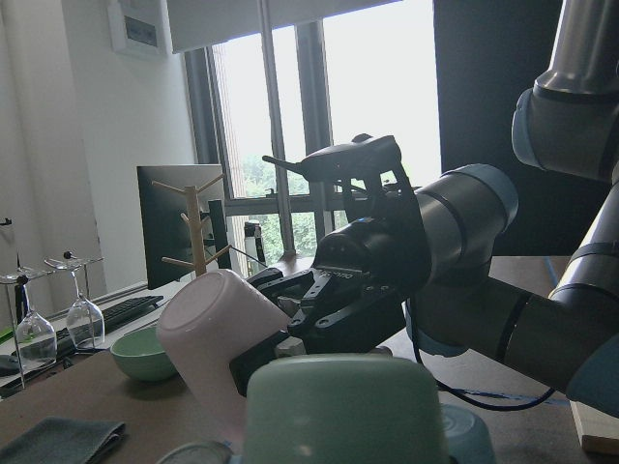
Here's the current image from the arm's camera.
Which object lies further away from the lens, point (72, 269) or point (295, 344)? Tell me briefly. That would be point (72, 269).
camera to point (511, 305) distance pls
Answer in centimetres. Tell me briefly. Roughly 42.0 cm from the viewpoint.
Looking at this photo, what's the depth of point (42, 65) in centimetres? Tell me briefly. That's 229.5 cm.
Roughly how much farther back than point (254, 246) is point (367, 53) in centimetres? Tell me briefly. It's 120.5 cm deeper.
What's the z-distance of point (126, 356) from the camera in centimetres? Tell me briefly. I'd say 66.2 cm.
